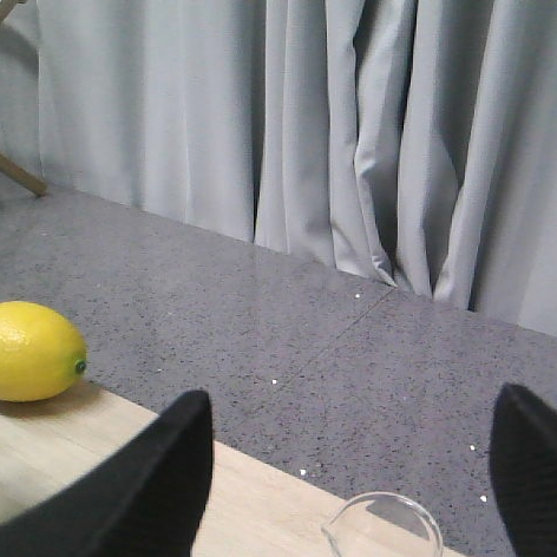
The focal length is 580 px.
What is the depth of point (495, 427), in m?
0.114
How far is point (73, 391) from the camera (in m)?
0.403
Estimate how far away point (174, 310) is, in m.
0.558
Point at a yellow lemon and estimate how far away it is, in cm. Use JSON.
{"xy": [32, 348], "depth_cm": 36.0}
